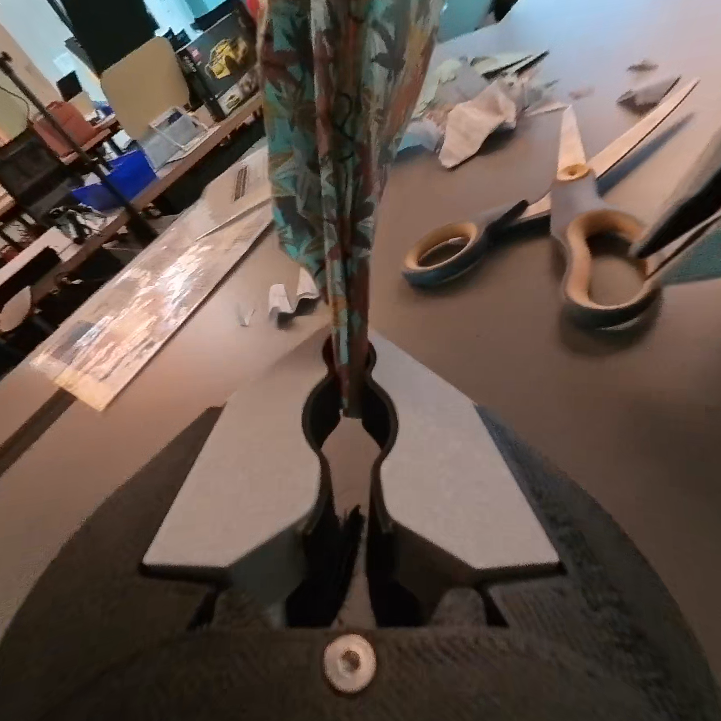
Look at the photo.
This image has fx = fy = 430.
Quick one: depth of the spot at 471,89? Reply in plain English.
38.6 cm.
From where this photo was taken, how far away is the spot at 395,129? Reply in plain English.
Maybe 12.4 cm.
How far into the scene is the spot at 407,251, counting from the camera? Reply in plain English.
It's about 29.4 cm away.
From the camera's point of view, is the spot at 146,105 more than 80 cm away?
yes
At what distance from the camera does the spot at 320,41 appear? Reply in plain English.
Looks like 9.9 cm.
